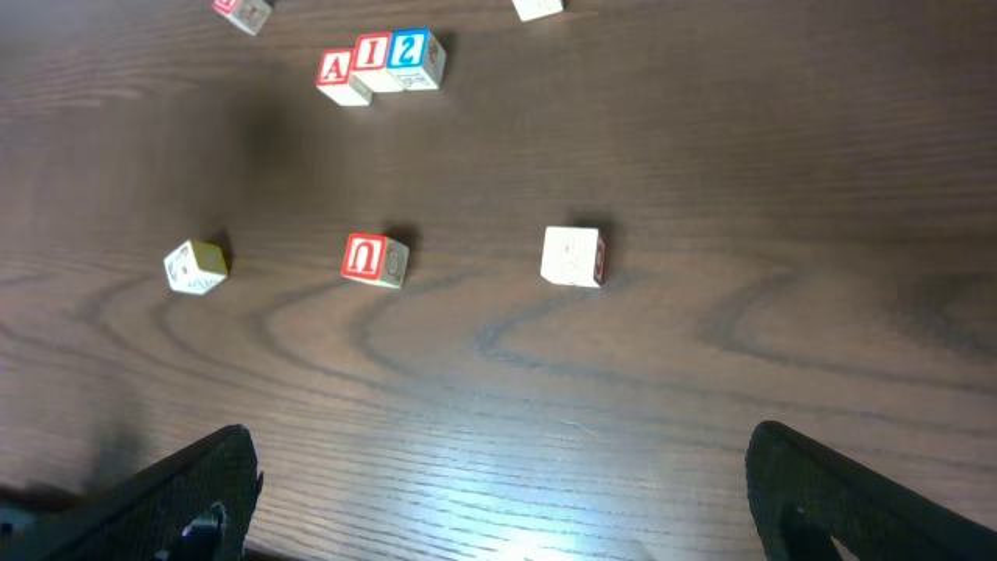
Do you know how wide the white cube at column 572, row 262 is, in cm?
My estimate is 3.5 centimetres.
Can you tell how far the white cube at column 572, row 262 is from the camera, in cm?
Depth: 28.3 centimetres.
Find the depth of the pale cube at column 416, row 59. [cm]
About 34.6 centimetres from the camera.
